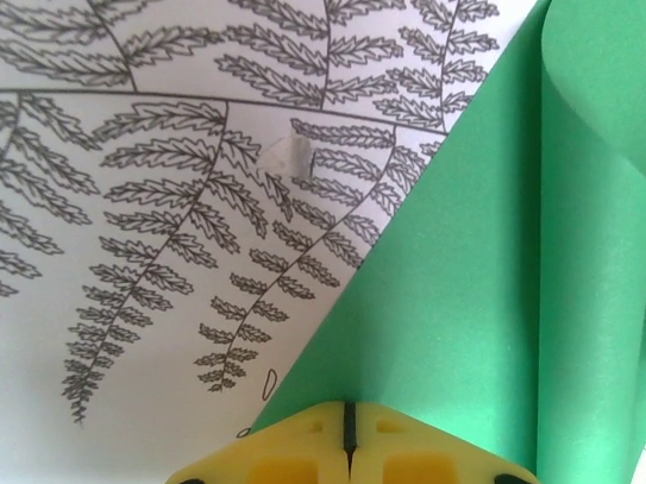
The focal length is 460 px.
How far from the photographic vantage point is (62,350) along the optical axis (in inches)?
2.82

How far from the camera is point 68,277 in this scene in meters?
0.07

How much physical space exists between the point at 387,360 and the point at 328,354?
0.040ft

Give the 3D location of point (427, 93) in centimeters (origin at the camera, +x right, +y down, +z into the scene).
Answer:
(1.6, -2.3, 7.1)

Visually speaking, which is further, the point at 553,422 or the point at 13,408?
the point at 553,422

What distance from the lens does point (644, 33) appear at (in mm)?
76

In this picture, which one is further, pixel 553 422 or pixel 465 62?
pixel 553 422

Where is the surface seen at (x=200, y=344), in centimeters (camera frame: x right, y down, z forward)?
(-2.0, 1.7, 7.7)

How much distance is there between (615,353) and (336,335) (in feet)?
0.17

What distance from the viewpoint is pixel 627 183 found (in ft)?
0.23

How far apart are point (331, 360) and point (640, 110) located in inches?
2.85

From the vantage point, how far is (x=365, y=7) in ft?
0.21

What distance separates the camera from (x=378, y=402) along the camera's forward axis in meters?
0.09

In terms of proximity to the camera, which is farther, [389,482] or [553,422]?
[553,422]

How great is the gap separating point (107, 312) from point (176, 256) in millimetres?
14

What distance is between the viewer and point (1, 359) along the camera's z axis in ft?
0.23

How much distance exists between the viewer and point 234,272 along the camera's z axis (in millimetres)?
74

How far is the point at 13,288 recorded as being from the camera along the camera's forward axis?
6.6cm

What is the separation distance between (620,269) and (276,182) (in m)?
0.06

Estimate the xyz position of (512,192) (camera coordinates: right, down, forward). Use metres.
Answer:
(0.033, -0.009, 0.080)
